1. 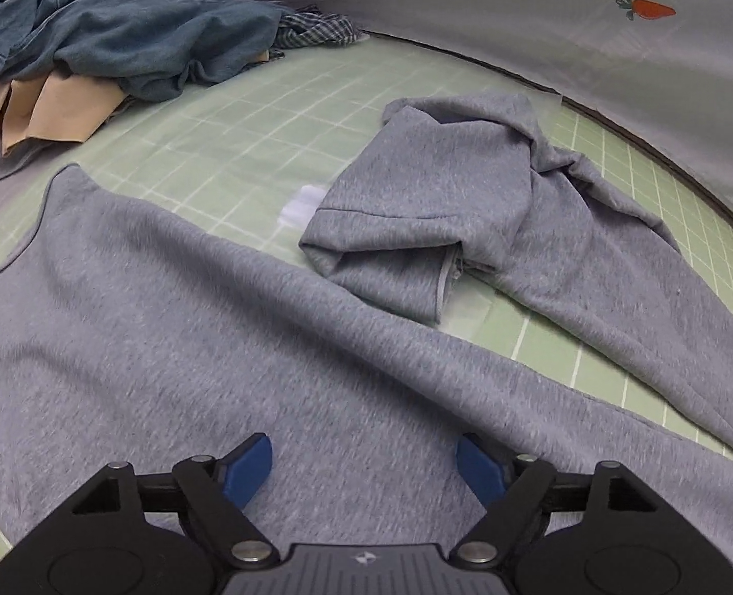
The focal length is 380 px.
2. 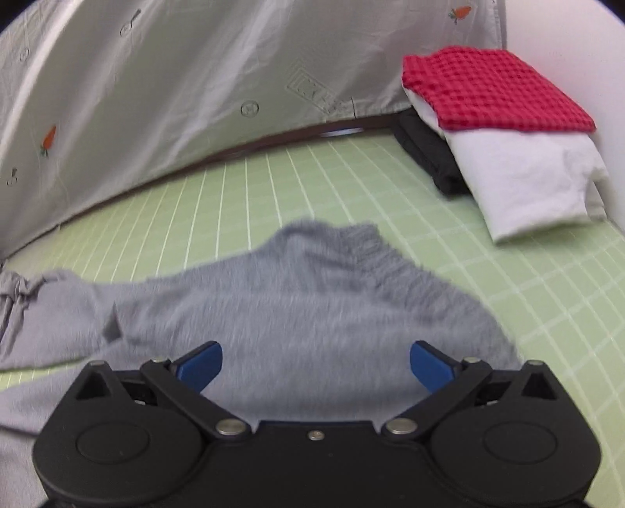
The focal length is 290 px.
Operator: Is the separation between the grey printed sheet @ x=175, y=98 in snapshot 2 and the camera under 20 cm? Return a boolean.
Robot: False
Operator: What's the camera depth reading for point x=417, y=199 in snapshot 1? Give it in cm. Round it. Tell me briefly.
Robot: Depth: 23 cm.
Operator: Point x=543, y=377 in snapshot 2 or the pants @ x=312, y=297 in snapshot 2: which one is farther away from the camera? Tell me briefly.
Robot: I'd go with the pants @ x=312, y=297 in snapshot 2.
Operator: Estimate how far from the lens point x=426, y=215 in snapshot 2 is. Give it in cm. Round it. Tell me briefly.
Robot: 31 cm, roughly.
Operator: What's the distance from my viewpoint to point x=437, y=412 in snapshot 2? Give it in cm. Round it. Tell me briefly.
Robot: Somewhere near 6 cm.
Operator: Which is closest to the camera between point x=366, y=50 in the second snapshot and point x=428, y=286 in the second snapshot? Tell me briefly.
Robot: Point x=428, y=286 in the second snapshot.
